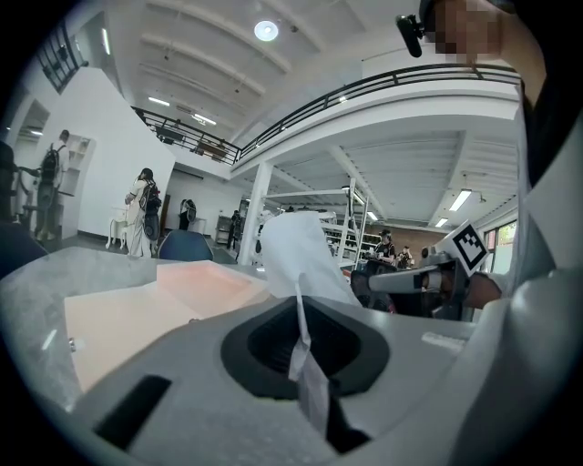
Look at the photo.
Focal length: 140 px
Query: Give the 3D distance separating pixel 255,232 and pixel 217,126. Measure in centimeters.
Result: About 659.0 centimeters.
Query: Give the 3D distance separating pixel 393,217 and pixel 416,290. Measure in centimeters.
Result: About 671.8 centimeters.
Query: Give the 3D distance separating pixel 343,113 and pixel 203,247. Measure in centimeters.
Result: About 232.4 centimeters.
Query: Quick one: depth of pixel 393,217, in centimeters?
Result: About 534.8 centimeters.
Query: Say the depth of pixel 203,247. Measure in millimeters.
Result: About 1067 millimeters.
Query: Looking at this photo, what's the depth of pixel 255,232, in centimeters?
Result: About 282.9 centimeters.
